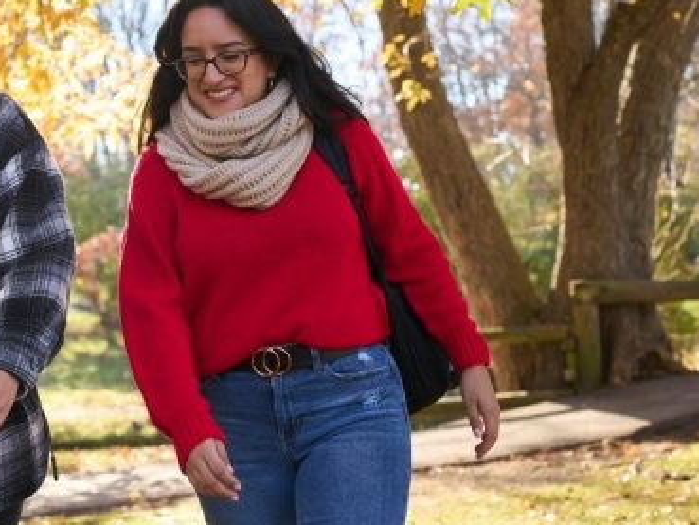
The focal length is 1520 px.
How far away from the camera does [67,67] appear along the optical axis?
47.6ft

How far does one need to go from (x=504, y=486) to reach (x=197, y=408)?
274 inches

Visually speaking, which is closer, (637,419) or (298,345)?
(298,345)

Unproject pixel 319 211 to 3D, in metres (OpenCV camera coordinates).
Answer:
(-0.06, -0.11, 3.18)

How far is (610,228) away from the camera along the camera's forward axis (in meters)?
14.5

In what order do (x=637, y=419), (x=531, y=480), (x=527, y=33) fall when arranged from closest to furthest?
(x=531, y=480) → (x=637, y=419) → (x=527, y=33)

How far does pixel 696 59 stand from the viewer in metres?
40.8

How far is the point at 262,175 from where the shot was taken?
311 centimetres

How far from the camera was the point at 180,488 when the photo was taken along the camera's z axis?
1094cm

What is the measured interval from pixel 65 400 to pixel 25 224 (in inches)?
755

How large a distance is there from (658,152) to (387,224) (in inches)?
458

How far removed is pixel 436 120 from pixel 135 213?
11.5 metres

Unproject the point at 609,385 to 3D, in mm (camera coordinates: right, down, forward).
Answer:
(2449, 1159, 14491)

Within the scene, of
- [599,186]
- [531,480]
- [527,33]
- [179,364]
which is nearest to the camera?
[179,364]

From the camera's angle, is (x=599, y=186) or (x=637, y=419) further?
(x=599, y=186)

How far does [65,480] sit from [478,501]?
13.2 feet

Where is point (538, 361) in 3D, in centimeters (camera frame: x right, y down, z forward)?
(181, 94, 1468)

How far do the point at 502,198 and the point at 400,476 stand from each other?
26.8m

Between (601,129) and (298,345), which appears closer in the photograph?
(298,345)

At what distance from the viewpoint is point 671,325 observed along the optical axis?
710 inches

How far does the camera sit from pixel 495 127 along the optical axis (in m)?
44.6

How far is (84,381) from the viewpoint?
25.7 metres

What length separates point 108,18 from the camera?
163 ft
